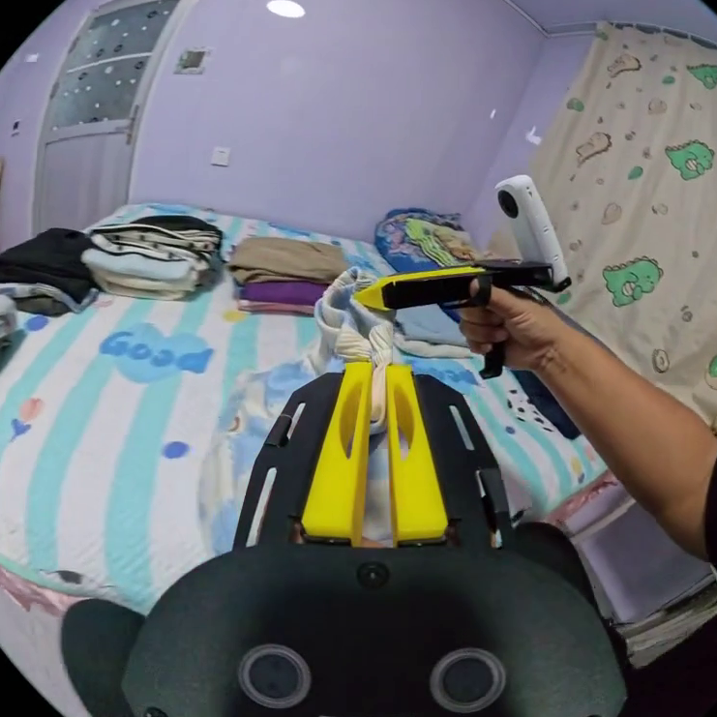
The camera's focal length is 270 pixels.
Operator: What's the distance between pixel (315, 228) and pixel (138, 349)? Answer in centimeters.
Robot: Around 186 centimeters
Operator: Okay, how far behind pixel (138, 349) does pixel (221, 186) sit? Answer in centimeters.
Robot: Around 112 centimeters
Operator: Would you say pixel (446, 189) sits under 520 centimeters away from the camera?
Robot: Yes
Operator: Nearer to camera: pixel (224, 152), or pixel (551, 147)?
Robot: Pixel (551, 147)
